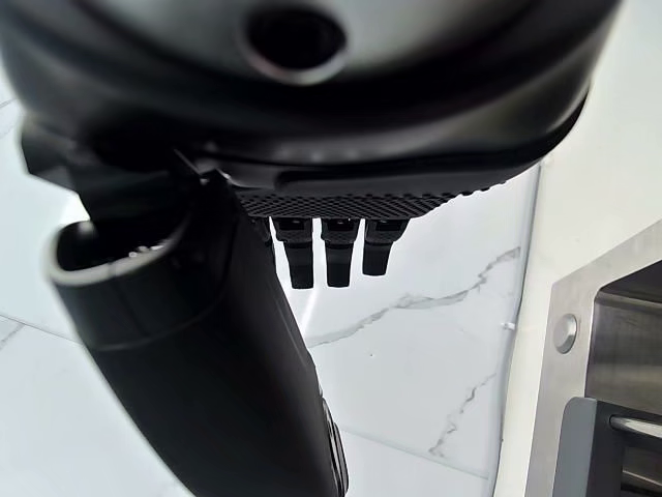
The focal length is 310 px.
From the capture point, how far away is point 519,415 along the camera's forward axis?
33.8 centimetres

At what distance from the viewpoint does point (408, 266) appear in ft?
1.339

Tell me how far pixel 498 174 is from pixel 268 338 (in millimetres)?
56

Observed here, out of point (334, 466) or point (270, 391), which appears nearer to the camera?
point (270, 391)

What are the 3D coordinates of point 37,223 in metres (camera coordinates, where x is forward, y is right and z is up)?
(0.443, -0.419, 0.053)

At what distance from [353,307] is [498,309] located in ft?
0.570

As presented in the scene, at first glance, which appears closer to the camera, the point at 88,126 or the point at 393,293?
the point at 88,126

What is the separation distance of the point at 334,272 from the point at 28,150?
143mm

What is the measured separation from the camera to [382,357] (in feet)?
1.277

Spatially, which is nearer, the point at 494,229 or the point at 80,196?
the point at 80,196

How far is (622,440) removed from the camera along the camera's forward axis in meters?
0.141

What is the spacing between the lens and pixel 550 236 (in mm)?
368

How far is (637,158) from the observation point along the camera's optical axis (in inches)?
9.49

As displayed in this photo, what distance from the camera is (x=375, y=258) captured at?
7.17 inches

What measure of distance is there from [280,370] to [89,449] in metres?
0.420

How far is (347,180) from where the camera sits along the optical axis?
0.203 feet

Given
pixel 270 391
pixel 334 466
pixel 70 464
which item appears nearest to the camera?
pixel 270 391

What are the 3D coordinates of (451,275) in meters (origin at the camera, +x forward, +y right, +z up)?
(0.391, 0.152, -0.020)

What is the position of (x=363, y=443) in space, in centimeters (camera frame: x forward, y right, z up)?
(37.1, 3.9, -21.8)

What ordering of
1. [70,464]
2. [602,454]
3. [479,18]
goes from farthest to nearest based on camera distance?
[70,464], [602,454], [479,18]

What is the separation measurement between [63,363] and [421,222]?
0.482 metres

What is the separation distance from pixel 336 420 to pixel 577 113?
39.6 cm

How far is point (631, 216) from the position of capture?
242mm
